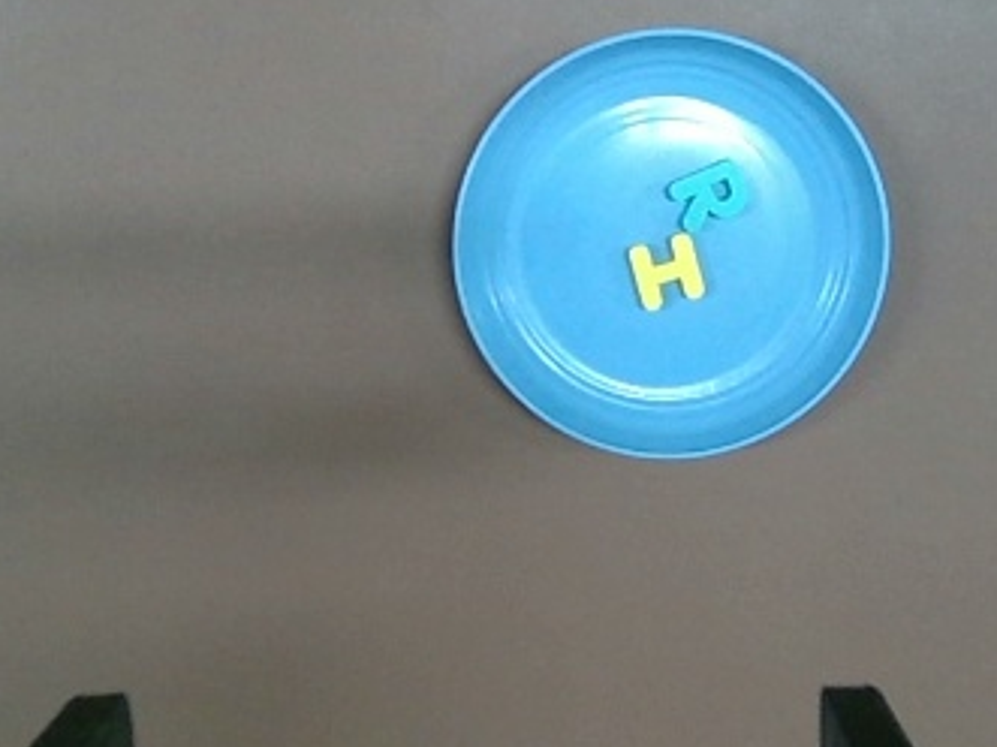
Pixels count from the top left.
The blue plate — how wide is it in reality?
19.9 cm.
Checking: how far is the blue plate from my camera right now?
55.3 cm.
